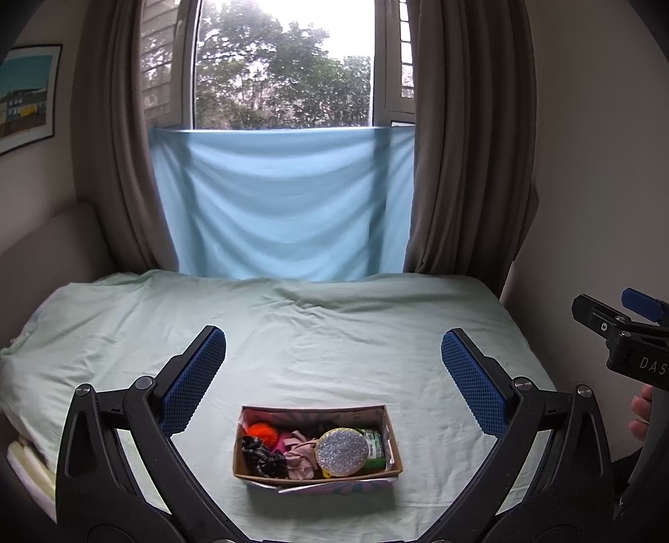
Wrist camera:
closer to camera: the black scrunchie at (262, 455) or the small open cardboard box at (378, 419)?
the black scrunchie
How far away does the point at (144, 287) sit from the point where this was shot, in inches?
35.8 inches
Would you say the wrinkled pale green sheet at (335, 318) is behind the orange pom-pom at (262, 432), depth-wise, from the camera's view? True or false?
true
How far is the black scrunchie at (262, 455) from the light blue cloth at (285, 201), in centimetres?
98.0 centimetres
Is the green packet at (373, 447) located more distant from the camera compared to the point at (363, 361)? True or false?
false
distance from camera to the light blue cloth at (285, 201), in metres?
1.116 metres
